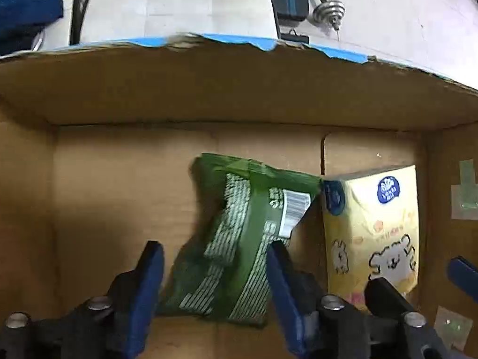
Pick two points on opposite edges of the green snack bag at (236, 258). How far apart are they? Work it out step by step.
Real size ≈ 10.5 cm
Edge pixels: (220, 321), (261, 162)
Size in pixels = √((261 - 220)² + (321 - 162)²) = 164 px
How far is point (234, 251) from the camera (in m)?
0.156
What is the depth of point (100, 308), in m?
0.074
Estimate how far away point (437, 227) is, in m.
0.199
